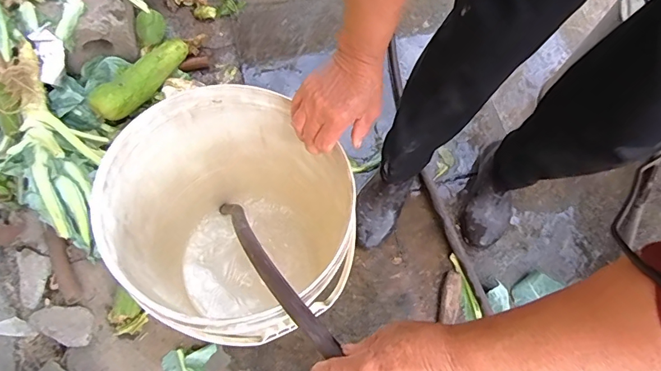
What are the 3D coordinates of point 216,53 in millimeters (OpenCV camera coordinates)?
(-267, -310, 1046)

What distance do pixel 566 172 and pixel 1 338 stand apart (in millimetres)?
980

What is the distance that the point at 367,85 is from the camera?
19.03 inches

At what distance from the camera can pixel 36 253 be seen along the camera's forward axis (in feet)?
2.69

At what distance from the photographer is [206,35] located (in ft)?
3.44

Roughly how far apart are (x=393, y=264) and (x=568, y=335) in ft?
1.97

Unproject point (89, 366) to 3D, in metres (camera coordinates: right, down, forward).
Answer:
(-0.415, 0.313, 0.767)

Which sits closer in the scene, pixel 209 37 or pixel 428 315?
pixel 428 315

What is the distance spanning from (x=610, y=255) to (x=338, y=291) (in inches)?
23.36

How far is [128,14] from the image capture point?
3.081 feet

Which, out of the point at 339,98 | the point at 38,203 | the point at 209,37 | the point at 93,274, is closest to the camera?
the point at 339,98

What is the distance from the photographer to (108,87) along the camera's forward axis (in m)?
0.86

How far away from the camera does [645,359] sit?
262 millimetres

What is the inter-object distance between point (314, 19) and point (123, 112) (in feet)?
1.65

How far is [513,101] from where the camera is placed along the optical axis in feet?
3.38

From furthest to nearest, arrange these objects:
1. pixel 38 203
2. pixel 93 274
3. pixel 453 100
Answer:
pixel 93 274
pixel 38 203
pixel 453 100

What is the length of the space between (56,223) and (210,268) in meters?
0.27

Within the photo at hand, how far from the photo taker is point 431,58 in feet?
1.94

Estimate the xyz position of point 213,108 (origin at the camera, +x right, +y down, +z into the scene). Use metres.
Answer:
(-0.160, -0.106, 0.609)

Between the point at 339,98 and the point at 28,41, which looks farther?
the point at 28,41

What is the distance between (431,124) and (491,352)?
0.44m

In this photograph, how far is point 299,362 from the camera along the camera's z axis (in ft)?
2.61

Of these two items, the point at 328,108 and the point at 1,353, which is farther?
the point at 1,353
